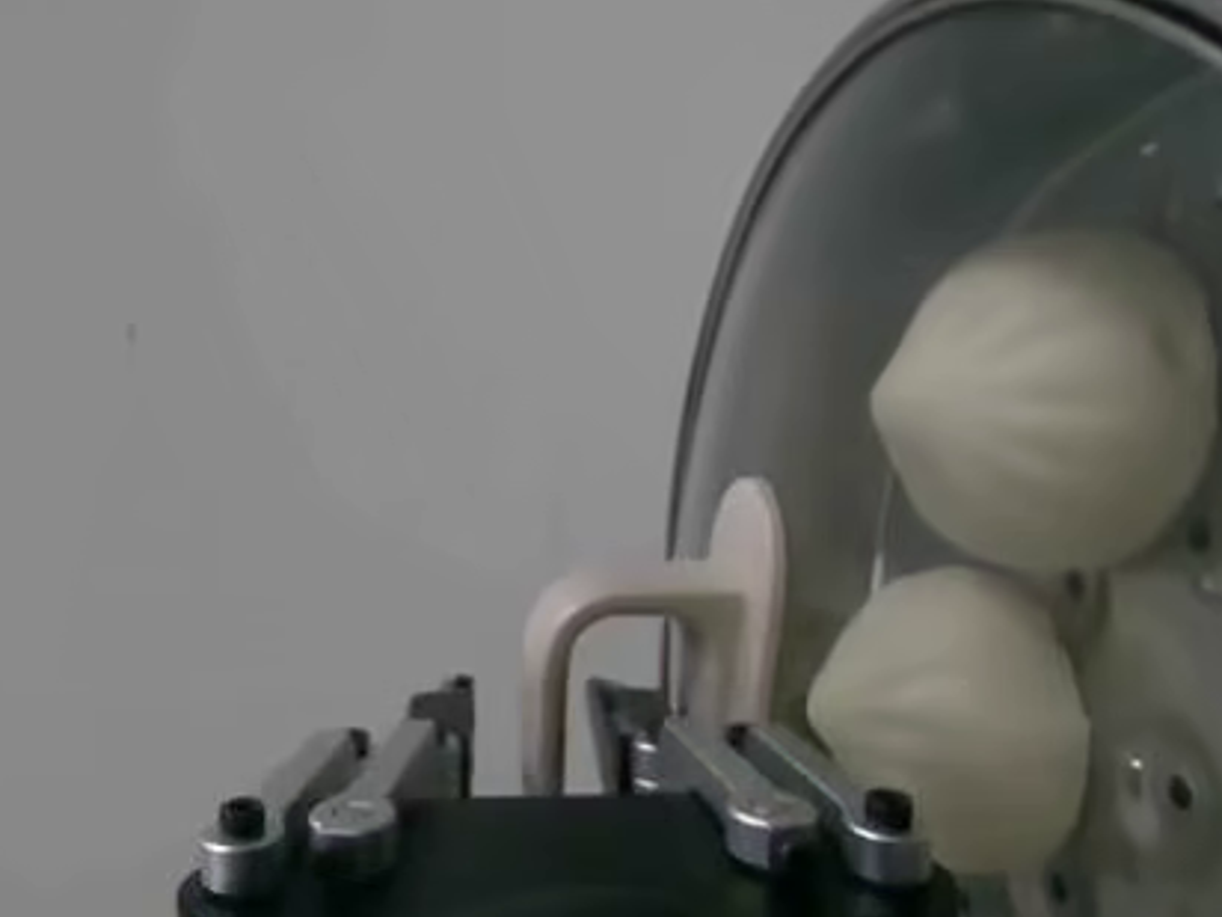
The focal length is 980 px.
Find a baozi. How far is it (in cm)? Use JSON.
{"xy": [1045, 399], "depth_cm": 19.6}
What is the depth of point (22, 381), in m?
0.48
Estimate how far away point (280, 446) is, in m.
0.49
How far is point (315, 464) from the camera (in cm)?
48.7
